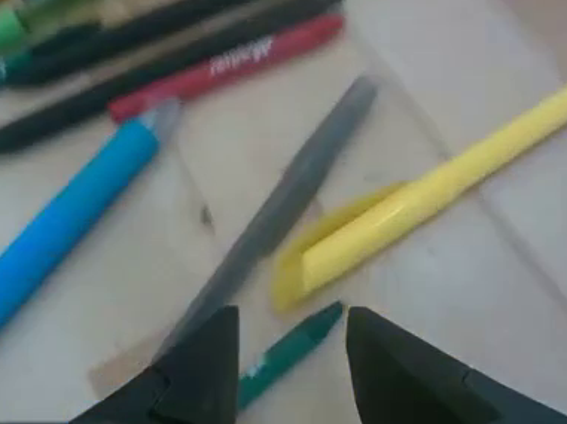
Should the hand be moved left or right to match up with the yellow pen @ (354, 232)? Tell me briefly. -> Looks like right.
Before approaching the grey pen @ (271, 223), how far must I move horizontally and vertically to be lined up? Tell me briefly. -> Go 4 millimeters to the left and 8 millimeters up.
I need the approach-axis distance from the fingertips to the grey pen @ (271, 223). Tell me briefly. -> I'd say 45 millimeters.
In the wrist image, what vertical offset does the yellow pen @ (354, 232) have from the end effector's pointing axis? Tell me briefly. -> You need 9 millimeters up.
